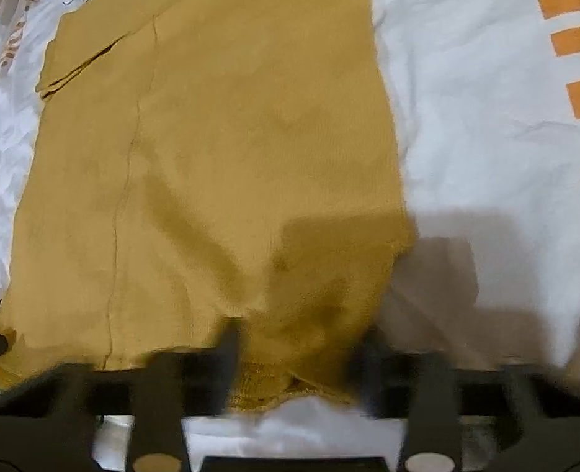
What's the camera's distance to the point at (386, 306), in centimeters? around 16.3 centimeters
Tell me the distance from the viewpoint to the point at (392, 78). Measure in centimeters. around 18.9 centimeters
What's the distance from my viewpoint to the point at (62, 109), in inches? around 16.1 inches
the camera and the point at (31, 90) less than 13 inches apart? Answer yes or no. no
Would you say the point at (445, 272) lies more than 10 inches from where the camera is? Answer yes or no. no
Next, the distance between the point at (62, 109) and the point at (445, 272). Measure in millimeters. around 405 millimeters
